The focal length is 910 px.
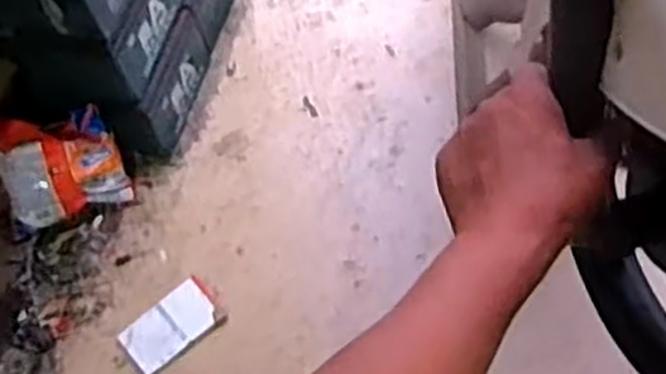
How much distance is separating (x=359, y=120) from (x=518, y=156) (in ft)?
1.99

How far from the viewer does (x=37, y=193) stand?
1.02 m

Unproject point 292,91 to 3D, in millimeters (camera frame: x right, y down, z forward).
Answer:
(-48, -116, 1130)

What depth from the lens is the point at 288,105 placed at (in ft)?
3.67

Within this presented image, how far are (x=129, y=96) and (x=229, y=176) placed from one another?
5.81 inches

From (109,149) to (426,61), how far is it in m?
0.39

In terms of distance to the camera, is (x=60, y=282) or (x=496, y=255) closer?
(x=496, y=255)

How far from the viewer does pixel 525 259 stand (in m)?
0.47

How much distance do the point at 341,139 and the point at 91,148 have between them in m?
0.28

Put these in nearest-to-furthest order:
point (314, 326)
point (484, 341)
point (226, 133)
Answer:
point (484, 341), point (314, 326), point (226, 133)

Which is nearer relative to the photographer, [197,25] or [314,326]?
[314,326]

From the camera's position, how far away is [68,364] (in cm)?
99.6

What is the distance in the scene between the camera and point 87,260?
3.446 ft

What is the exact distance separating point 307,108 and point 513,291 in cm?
68.4

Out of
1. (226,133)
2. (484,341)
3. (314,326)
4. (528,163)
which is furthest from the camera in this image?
(226,133)

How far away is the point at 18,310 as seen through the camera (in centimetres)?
100.9

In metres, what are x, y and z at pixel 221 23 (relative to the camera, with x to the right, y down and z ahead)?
(-0.140, -0.209, 1.198)

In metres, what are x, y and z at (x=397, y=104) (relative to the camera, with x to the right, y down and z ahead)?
(0.080, -0.101, 1.113)

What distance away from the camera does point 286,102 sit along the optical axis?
112.1 centimetres

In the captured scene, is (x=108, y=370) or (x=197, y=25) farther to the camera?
(x=197, y=25)

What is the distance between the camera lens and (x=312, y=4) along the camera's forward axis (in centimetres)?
120.0

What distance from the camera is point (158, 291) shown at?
3.381 ft

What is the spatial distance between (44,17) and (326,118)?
33.3cm
